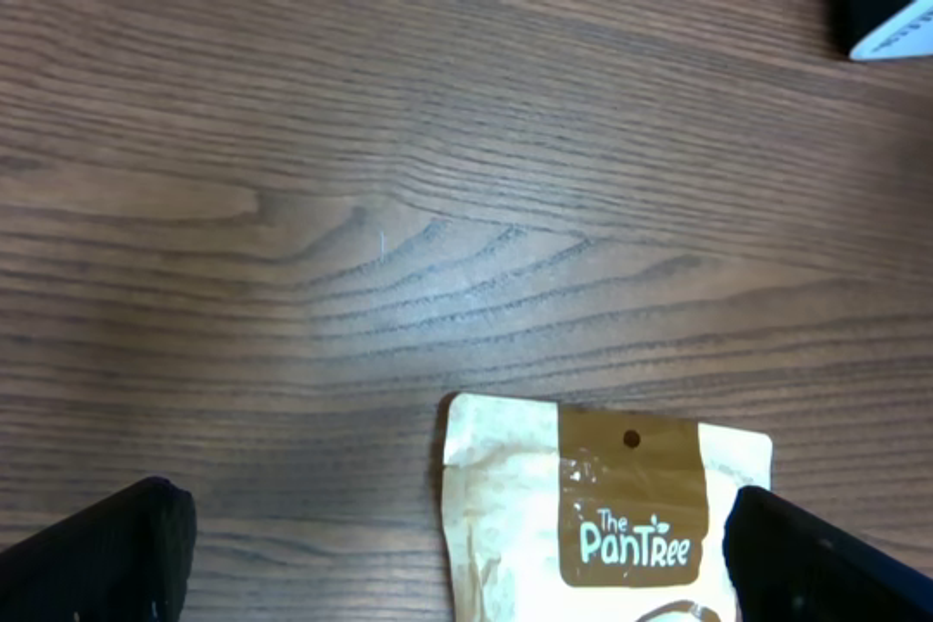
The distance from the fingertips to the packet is 0.13 meters.
